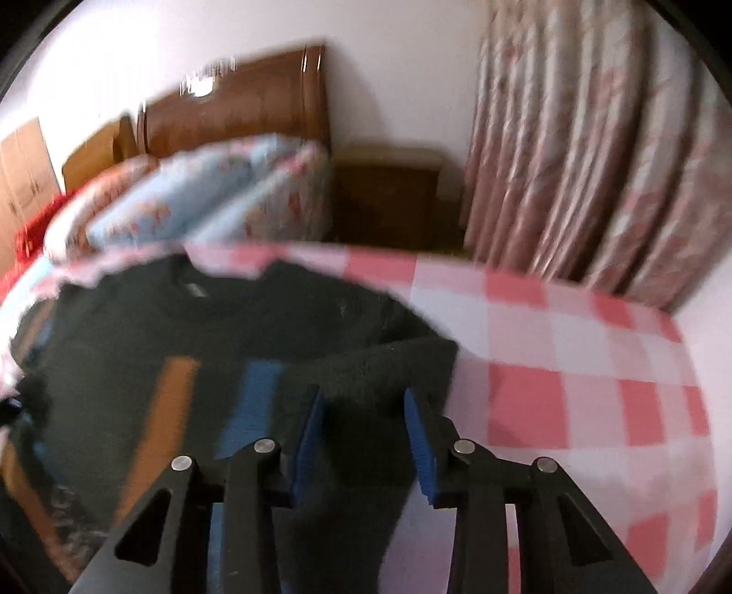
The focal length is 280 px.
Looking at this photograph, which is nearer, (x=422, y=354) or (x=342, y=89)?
(x=422, y=354)

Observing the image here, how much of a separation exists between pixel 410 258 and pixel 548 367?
0.427ft

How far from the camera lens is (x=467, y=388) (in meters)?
0.14

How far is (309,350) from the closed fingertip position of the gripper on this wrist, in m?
0.04

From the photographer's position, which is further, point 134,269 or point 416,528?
point 134,269

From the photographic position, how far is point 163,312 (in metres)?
0.17

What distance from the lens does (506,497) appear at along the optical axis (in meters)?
0.06

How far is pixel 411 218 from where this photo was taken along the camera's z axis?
113.0 centimetres

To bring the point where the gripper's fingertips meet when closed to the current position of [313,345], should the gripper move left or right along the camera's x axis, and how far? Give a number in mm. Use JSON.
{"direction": "left", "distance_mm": 29}

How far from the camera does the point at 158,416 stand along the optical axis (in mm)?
116

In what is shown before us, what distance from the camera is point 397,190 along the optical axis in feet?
3.47

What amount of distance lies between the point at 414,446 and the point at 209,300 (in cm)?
16.2

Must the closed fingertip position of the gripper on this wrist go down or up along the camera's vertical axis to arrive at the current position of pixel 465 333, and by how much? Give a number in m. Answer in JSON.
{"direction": "up", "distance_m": 0.026}

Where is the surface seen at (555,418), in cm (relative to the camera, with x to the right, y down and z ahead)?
(10.7, 5.7, 12.4)

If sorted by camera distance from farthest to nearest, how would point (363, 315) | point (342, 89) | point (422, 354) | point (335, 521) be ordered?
point (342, 89), point (363, 315), point (422, 354), point (335, 521)

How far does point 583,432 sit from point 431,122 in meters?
1.36

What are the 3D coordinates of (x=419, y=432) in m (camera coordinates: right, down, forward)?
(0.018, 0.039, 0.087)

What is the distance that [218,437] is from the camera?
11.3 cm

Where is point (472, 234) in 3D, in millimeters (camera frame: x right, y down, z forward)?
(421, -321, 1010)

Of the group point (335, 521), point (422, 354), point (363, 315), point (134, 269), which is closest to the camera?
point (335, 521)

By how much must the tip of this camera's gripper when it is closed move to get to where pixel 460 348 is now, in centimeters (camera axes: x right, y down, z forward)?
(5.5, -1.7, 2.9)

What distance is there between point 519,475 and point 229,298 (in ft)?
0.61

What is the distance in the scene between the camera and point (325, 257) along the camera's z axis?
0.719 ft

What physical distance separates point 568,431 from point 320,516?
0.447 ft

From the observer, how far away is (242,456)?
67mm

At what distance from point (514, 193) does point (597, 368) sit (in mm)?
556
